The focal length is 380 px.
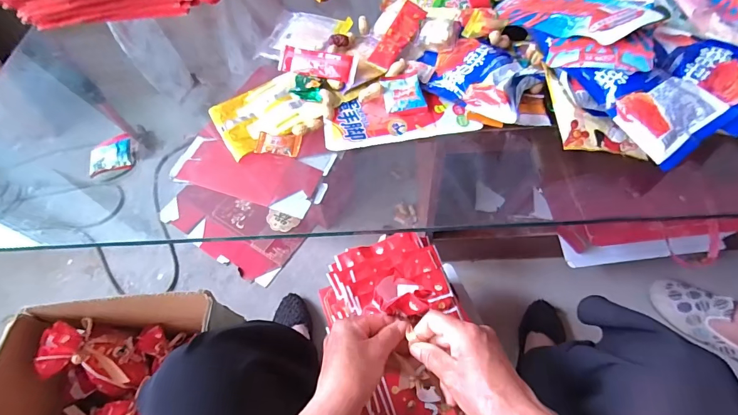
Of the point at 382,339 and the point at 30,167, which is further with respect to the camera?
the point at 30,167

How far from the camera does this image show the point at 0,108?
103.1 centimetres

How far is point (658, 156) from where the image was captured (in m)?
0.374

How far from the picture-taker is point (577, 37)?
0.423m

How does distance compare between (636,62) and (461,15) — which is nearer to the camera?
(636,62)

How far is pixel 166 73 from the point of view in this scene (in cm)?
105.2

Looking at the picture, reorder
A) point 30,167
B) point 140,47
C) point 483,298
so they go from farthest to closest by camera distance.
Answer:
point 30,167
point 140,47
point 483,298

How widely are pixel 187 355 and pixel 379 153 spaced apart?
1194mm

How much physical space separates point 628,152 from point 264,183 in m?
0.784

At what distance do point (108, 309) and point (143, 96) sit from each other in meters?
0.659

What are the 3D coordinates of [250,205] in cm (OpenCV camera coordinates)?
(-30.2, -0.4, 96.1)

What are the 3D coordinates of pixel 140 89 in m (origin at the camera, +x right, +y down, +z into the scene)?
(-0.611, -0.315, 1.006)

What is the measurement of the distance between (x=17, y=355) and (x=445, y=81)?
0.696 meters

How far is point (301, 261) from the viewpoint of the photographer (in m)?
0.896

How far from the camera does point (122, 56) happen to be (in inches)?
36.00

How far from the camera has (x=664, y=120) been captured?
37.5 cm

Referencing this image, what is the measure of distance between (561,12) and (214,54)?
3.231 feet

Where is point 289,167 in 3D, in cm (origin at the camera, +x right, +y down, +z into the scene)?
(-20.9, -10.7, 99.5)

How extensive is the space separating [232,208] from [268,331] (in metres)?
0.576

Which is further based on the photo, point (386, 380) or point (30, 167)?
point (30, 167)

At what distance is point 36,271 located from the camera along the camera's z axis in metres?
0.936

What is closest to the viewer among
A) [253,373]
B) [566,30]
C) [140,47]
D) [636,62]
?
[253,373]

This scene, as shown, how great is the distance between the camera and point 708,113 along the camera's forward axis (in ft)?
1.294
